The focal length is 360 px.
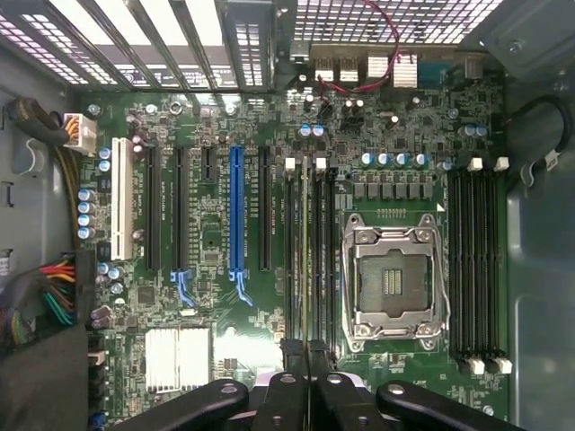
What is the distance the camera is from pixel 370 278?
0.263 meters

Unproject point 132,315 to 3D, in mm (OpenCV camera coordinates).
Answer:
(-113, 70, 257)

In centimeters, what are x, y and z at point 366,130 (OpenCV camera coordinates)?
(6.0, -6.8, 26.8)

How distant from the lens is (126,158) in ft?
0.809

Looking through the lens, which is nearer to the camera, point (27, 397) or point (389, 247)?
point (27, 397)

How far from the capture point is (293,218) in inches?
10.36

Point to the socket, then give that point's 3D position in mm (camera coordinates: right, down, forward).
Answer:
(393, 282), at (80, 47, 264)

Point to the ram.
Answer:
(305, 242)

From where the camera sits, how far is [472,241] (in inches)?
10.51

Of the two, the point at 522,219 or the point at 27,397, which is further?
the point at 522,219

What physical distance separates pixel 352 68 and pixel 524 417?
0.284m

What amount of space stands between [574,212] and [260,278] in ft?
0.680

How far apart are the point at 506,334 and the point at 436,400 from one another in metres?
0.227

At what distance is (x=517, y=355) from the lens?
0.263 metres

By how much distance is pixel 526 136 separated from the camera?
0.252 metres

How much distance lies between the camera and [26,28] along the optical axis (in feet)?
0.584

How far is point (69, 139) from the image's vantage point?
0.225 m

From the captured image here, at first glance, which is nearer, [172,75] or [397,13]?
[397,13]

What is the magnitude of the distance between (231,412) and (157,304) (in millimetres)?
191
